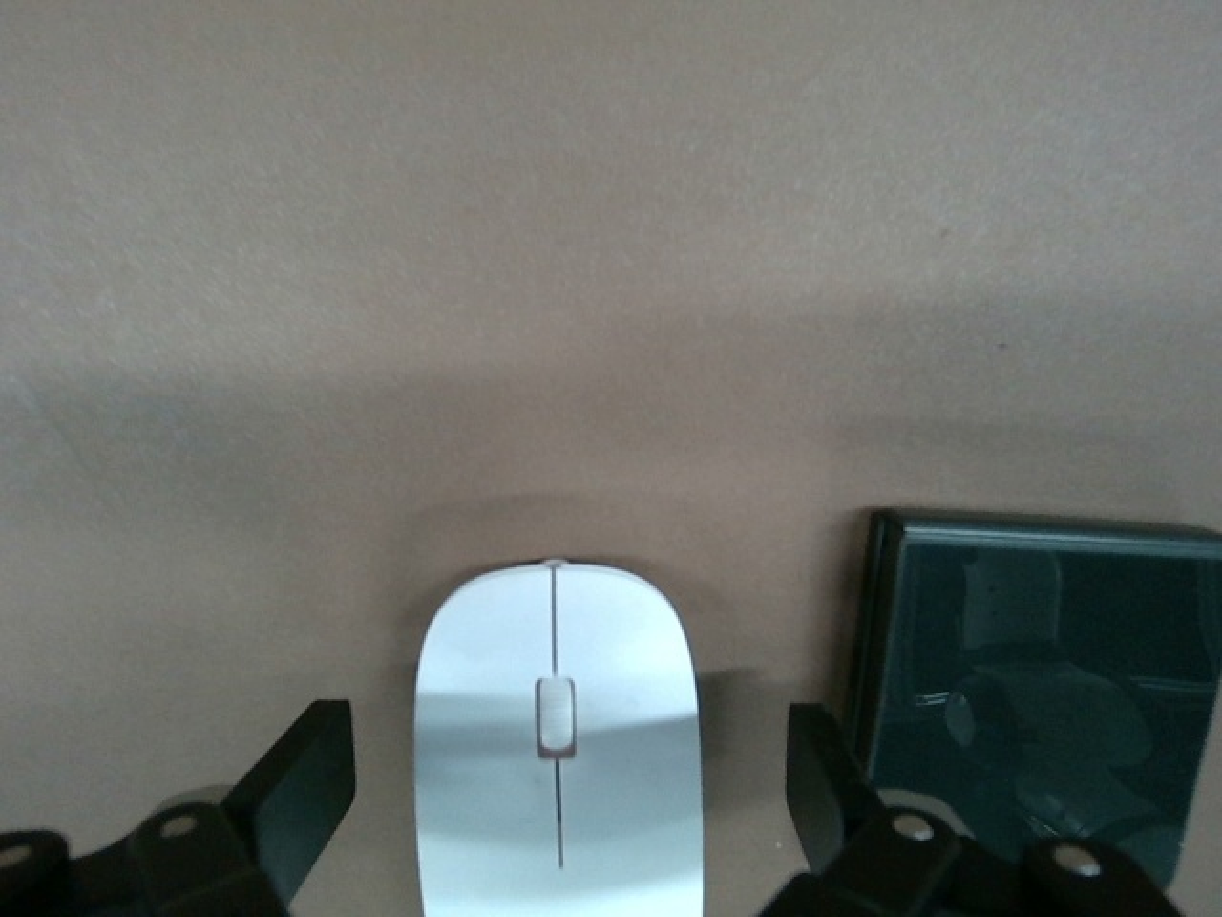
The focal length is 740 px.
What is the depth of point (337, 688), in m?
0.159
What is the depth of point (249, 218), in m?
0.141
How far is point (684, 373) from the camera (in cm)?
14.9
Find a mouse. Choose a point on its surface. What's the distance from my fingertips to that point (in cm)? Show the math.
Where the fingertips would meet: at (570, 746), depth ≈ 16.4 cm
Mouse: at (558, 707), depth ≈ 14.0 cm
Forward = object depth − fingertip depth = 14.0 − 16.4 = -2.4 cm
Right of the fingertips ≈ -0.1 cm
Down from the fingertips ≈ -1.7 cm
Straight-line distance = √(forward² + right² + down²) = √((-2.4)² + (-0.1)² + (-1.7)²) = 2.9 cm
